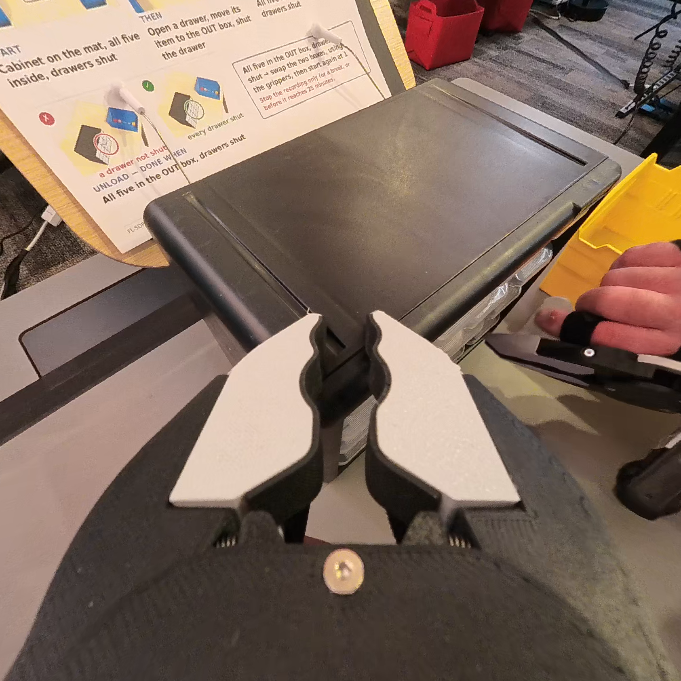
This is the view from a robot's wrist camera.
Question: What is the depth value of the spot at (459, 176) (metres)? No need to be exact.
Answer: 0.20 metres.

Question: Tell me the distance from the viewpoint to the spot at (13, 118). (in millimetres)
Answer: Estimated at 188 millimetres.

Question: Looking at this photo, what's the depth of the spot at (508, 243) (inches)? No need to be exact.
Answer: Close to 7 inches.

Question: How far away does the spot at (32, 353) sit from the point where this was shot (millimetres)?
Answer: 372 millimetres or so.

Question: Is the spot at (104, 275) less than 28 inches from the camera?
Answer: Yes.

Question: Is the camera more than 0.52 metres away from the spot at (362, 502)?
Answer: No.

